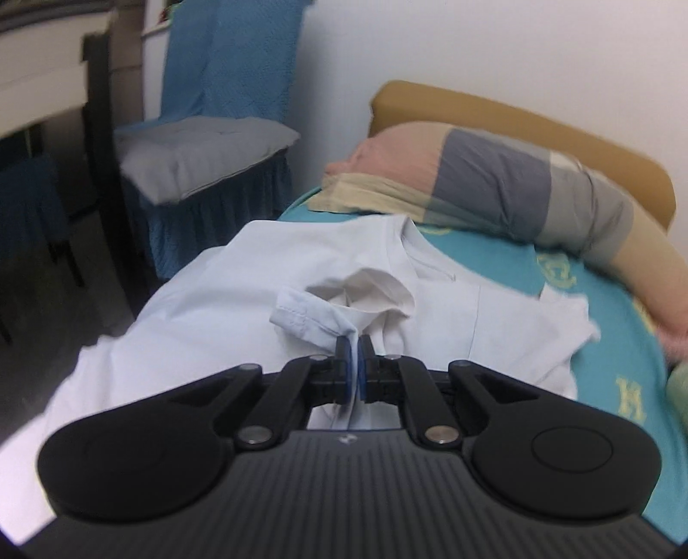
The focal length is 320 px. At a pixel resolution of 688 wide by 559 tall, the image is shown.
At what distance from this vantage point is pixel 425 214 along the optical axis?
406mm

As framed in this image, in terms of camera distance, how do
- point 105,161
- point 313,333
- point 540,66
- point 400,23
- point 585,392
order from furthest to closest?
point 400,23
point 540,66
point 105,161
point 585,392
point 313,333

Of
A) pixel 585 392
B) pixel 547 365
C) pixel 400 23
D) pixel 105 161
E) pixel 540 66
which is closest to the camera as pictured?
pixel 547 365

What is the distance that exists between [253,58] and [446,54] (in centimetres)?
53.4

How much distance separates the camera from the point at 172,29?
0.912 meters

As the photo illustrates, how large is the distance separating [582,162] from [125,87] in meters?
1.844

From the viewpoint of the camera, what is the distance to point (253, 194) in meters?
0.763

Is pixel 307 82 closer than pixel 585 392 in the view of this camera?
No

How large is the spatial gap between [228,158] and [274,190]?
0.222 meters

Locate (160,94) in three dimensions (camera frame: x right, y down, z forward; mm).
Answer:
(-924, -848, 1185)

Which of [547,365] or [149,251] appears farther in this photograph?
[149,251]

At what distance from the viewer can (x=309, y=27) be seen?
32.08 inches

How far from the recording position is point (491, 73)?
0.648m

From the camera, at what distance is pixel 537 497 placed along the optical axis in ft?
0.116

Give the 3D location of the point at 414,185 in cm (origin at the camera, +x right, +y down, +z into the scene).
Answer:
(8.6, -11.0, 41.0)

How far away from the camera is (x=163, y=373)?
0.183 m

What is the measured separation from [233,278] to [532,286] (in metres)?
0.302

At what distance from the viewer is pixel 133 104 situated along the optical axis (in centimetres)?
119.9

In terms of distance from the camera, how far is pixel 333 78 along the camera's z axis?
863 mm

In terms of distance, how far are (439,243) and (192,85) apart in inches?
44.08

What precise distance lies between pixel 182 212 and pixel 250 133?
0.248 meters

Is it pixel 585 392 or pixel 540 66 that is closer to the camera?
pixel 585 392

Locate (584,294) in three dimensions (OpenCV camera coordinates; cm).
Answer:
(28.3, 3.2, 30.9)
